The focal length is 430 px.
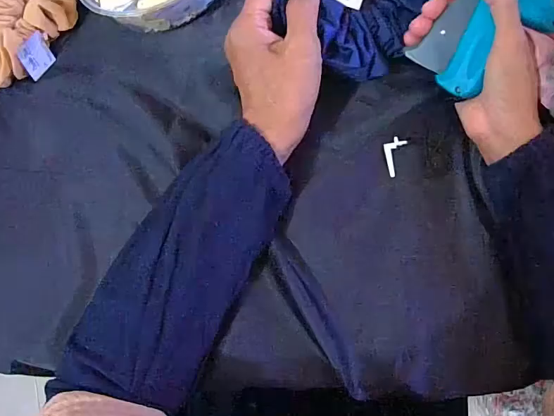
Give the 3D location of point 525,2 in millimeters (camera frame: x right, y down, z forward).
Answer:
(175, -149, 248)

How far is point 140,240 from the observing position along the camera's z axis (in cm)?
29.9

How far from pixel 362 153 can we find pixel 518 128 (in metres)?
0.12

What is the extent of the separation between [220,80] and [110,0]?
0.13 m

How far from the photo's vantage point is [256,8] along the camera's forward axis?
27.9 centimetres

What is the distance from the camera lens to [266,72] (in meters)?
0.28

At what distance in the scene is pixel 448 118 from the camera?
329mm

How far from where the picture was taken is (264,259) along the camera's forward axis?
0.31 meters

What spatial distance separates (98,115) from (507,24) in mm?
330

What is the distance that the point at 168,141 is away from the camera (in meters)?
0.34

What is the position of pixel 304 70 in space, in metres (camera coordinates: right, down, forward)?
(0.017, -0.091, 0.275)

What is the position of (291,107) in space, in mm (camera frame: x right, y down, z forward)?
(9, -66, 278)

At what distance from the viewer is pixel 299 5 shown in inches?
10.90

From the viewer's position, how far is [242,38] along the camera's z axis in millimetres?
280

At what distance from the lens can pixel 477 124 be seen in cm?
29.1
